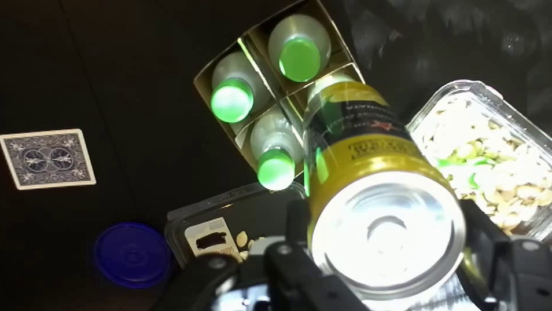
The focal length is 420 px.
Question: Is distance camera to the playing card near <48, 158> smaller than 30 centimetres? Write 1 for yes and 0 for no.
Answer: 0

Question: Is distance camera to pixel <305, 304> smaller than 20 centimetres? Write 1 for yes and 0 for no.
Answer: 1

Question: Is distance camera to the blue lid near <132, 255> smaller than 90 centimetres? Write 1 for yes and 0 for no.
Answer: 1

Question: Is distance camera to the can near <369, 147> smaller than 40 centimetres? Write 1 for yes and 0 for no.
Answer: 1

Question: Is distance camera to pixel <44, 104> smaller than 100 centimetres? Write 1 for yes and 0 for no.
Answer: 1

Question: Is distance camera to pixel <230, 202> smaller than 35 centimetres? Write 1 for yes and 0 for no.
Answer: 0

